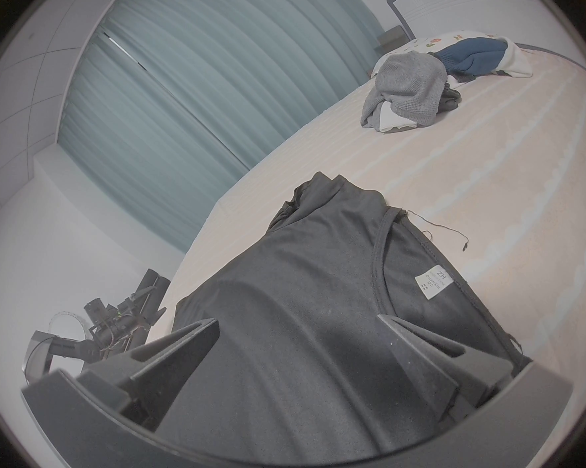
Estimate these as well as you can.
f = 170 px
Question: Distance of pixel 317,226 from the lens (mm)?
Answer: 257 millimetres.

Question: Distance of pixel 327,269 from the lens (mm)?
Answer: 199 millimetres.

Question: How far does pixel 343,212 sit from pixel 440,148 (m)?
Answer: 0.181 metres.

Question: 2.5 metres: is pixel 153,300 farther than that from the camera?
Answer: No.

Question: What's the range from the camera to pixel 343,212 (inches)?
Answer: 9.3 inches.

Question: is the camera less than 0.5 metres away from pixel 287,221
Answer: Yes.

